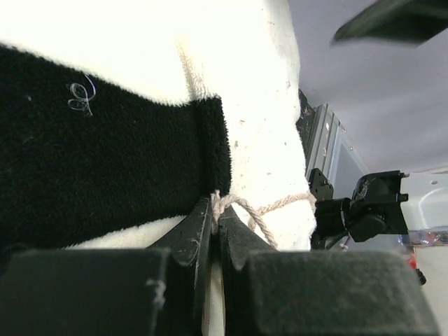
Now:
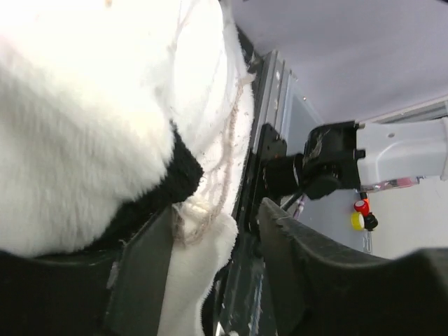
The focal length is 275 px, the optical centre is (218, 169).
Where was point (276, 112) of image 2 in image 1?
[324, 159]
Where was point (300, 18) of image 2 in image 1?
[351, 78]
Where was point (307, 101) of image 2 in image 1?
[354, 150]
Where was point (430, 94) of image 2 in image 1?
out of view
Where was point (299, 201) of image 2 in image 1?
[343, 245]
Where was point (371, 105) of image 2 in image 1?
[419, 159]
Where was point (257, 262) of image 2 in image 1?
hidden
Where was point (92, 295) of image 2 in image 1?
on the gripper
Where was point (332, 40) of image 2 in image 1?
[380, 98]
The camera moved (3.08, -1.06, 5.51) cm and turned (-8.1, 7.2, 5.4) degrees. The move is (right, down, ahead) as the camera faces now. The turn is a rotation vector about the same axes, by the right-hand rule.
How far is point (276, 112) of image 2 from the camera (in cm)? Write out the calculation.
Same point in image 1: (324, 159)
Lens distortion: small
Without the rotation = (324, 159) rotated by (8.1, -7.2, -5.4) degrees = (284, 113)
Parallax in x = 284 − 276 = 8 px, too small to triangulate
Estimated depth ≈ 52.8 cm
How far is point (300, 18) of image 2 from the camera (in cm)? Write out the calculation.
Same point in image 1: (351, 78)
Lens distortion: small
Without the rotation = (351, 78) rotated by (8.1, -7.2, -5.4) degrees = (306, 27)
Parallax in y = 27 − 18 = 9 px, too small to triangulate
Estimated depth ≈ 50.6 cm
